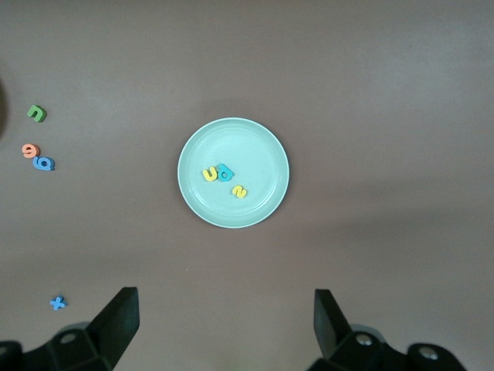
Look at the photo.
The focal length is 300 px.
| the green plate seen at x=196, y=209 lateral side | left |
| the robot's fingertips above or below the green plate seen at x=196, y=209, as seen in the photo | below |
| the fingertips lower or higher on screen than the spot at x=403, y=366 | higher |
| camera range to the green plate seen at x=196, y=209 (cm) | 55 |
